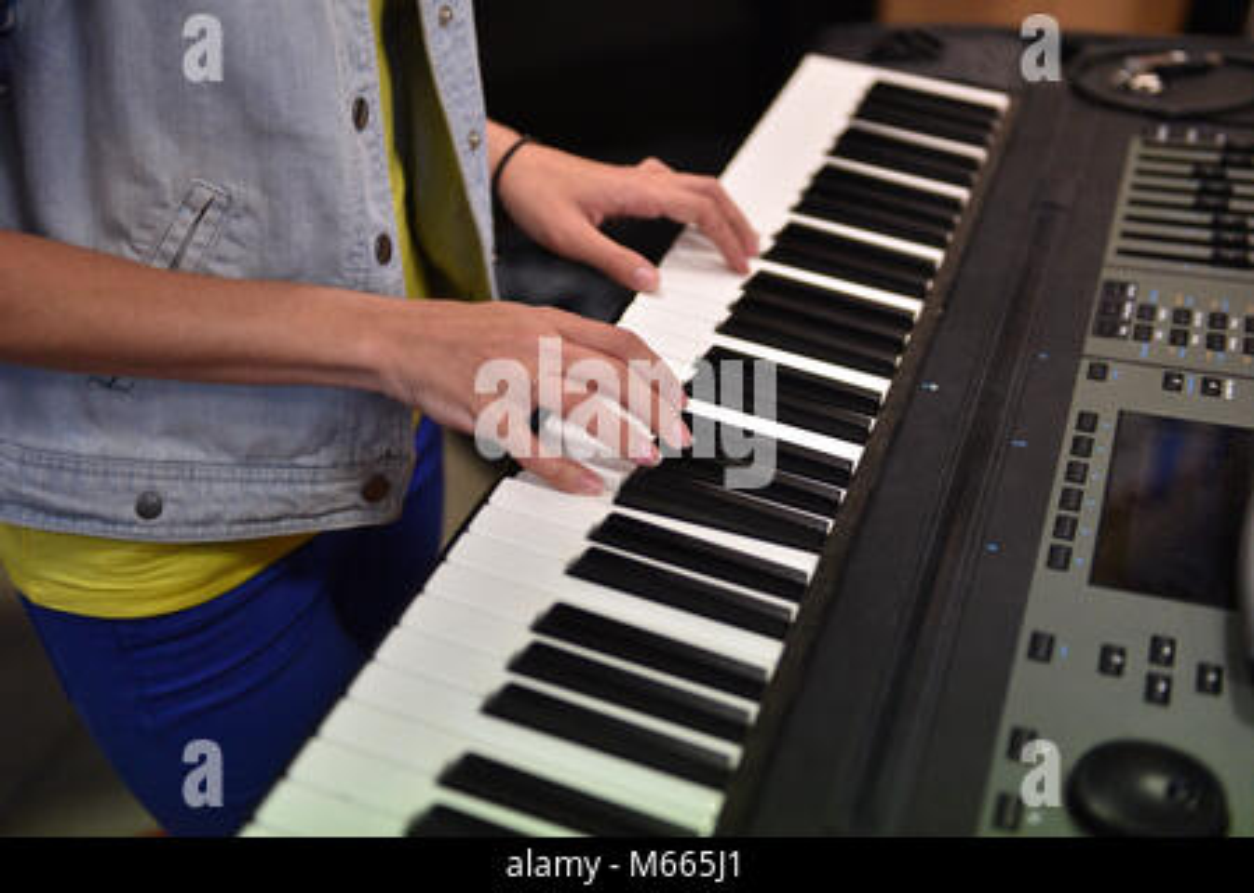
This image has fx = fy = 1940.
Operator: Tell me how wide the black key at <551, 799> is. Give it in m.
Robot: 0.013 m
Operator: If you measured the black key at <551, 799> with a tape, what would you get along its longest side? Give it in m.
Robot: 0.087 m
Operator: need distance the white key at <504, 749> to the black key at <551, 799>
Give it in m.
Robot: 0.027 m
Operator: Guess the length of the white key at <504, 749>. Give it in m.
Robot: 0.138 m
